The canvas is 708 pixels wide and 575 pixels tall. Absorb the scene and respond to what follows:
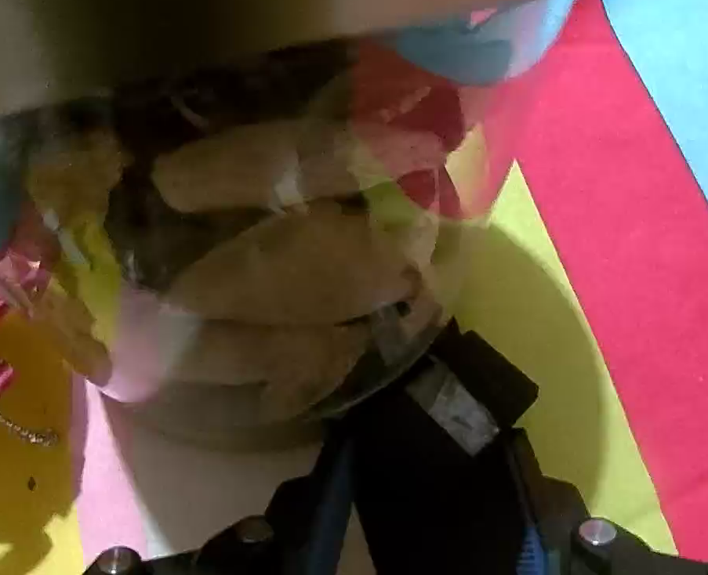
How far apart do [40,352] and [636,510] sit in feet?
0.625

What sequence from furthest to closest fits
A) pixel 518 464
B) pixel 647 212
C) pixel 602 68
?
pixel 602 68 > pixel 647 212 > pixel 518 464

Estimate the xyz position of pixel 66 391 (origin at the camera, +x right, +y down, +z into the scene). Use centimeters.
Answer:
(-9.1, 3.0, 13.0)

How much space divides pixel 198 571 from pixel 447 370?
85 millimetres

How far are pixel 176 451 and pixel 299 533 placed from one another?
0.193 feet

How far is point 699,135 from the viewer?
5.87 inches

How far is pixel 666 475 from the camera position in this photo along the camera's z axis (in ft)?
0.373

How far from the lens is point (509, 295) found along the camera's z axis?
0.145m

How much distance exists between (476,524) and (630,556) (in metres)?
0.059

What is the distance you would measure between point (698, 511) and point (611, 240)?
95 mm

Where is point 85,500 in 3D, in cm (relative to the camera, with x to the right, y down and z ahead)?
(-8.0, 5.9, 11.4)

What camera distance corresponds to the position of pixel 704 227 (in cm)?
14.2

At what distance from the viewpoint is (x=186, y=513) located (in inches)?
4.45

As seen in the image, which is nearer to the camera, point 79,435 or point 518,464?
point 518,464

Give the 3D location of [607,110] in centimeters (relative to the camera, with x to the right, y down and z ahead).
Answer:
(9.8, -7.3, 16.6)

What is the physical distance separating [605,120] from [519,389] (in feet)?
0.383

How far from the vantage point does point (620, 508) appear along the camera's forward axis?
111 millimetres

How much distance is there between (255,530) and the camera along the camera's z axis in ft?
0.256

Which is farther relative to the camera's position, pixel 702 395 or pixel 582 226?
pixel 582 226

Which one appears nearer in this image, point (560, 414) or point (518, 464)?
point (518, 464)

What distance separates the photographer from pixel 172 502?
4.51 inches

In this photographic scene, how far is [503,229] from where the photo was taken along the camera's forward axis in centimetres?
15.7

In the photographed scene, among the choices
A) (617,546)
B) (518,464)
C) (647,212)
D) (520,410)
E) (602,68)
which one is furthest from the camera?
(602,68)
